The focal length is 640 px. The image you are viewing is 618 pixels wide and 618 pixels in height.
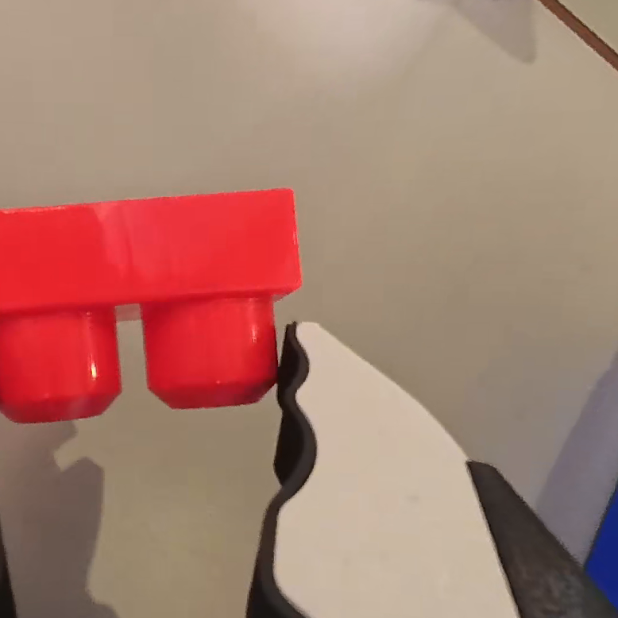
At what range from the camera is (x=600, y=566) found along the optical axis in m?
0.26

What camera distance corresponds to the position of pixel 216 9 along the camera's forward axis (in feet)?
1.02

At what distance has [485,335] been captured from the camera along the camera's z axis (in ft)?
0.99

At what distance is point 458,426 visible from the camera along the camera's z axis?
26.6cm

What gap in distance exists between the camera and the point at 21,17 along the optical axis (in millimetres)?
244

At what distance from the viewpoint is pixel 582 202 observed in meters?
0.40

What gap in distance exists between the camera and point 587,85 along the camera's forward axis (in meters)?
0.47

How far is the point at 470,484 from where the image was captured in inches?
3.65

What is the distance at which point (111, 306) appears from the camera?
11.3cm
